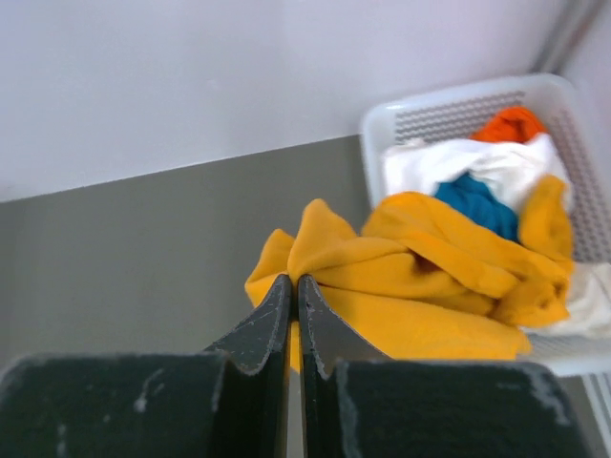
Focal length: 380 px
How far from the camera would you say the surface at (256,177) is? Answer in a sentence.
From the lens, the surface at (256,177) is about 61 cm away.
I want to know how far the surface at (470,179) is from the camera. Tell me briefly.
The depth of the surface at (470,179) is 42 cm.
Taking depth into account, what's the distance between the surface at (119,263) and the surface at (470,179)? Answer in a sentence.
In the real scene, the surface at (119,263) and the surface at (470,179) are separated by 53 cm, point to point.
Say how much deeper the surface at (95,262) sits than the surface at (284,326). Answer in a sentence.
The difference in camera distance, the surface at (95,262) minus the surface at (284,326), is 52 cm.
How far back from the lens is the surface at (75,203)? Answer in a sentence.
The estimated depth of the surface at (75,203) from the camera is 66 cm.
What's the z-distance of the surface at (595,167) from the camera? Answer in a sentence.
From the viewpoint of this photo, the surface at (595,167) is 42 cm away.
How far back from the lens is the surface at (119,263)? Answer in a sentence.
Looking through the camera, the surface at (119,263) is about 60 cm away.
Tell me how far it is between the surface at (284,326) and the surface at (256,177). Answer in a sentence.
distance from the surface at (284,326) to the surface at (256,177) is roughly 53 cm
